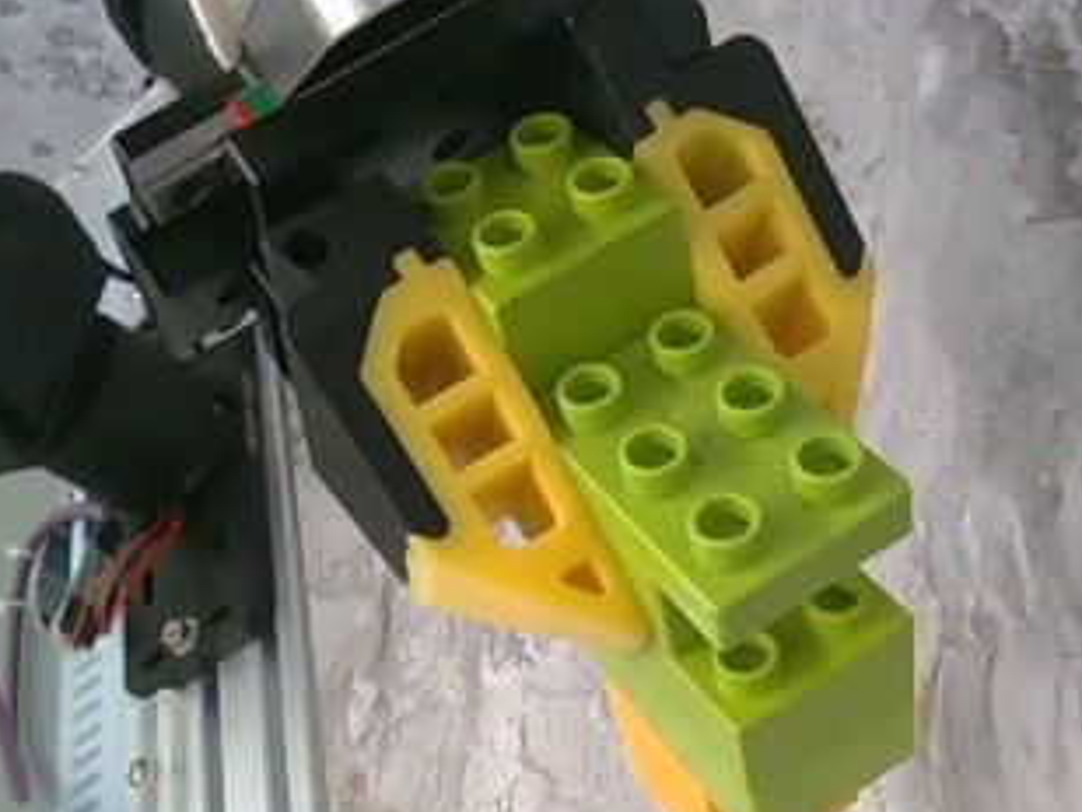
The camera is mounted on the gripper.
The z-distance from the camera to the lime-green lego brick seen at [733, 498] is 17.6 cm.
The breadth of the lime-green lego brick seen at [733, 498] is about 3.3 cm.
